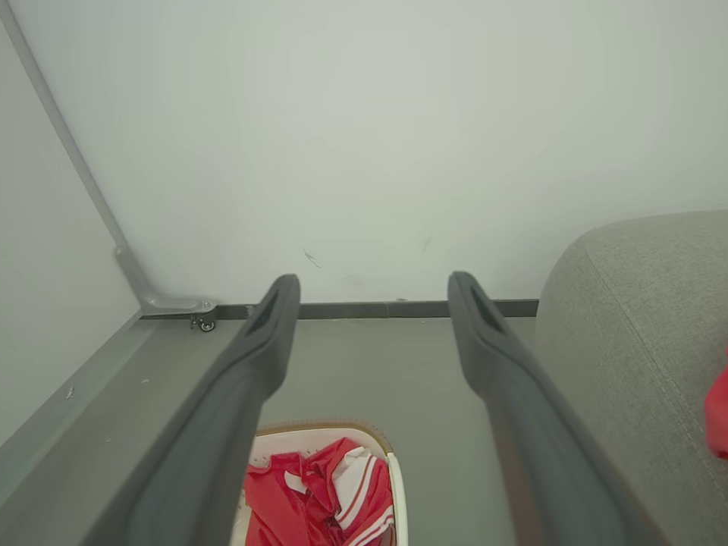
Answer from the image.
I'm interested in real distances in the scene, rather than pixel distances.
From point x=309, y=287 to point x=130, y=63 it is 22.2 inches.
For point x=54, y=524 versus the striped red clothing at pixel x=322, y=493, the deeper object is point x=54, y=524.
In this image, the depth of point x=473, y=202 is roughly 29.1 inches.
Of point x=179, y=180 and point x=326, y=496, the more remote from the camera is point x=179, y=180.
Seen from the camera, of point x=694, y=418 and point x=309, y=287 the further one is point x=309, y=287.
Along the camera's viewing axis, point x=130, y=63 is 28.7 inches out.
